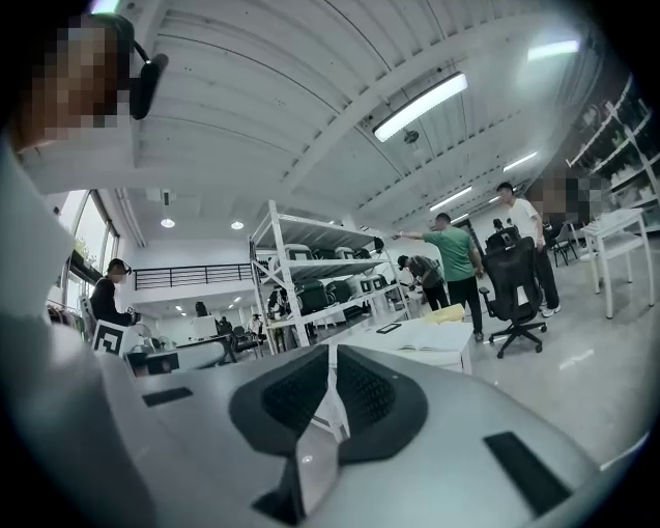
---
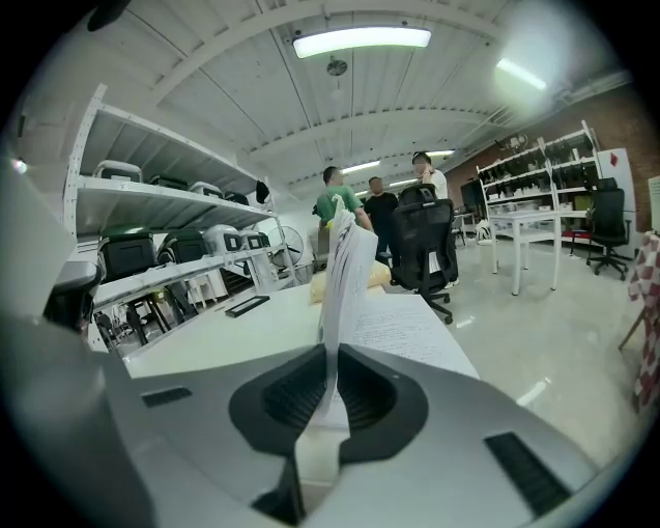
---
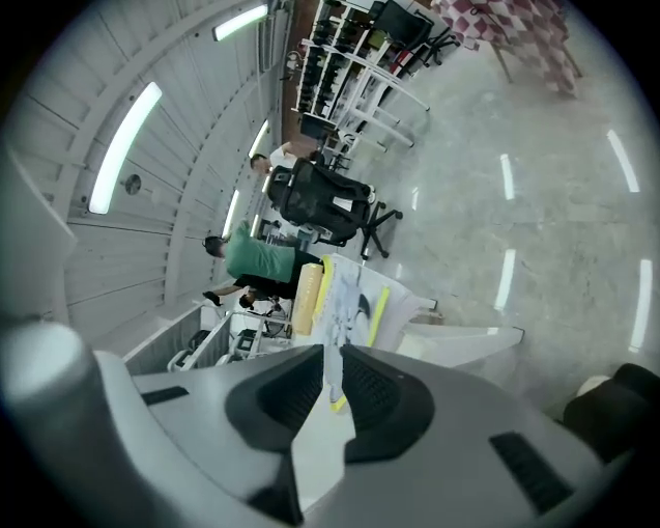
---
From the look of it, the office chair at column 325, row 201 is 3.8 feet from the camera.
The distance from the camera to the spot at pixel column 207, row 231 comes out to 10.2 feet.
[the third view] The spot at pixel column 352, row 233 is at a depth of 4.3 feet.
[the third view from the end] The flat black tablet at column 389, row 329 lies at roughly 3.2 feet from the camera.
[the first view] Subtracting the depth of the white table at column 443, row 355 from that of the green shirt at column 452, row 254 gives 3.7 feet.
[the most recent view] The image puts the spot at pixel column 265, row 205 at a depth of 16.5 feet.
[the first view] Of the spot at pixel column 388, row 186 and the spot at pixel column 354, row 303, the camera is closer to the spot at pixel column 354, row 303.
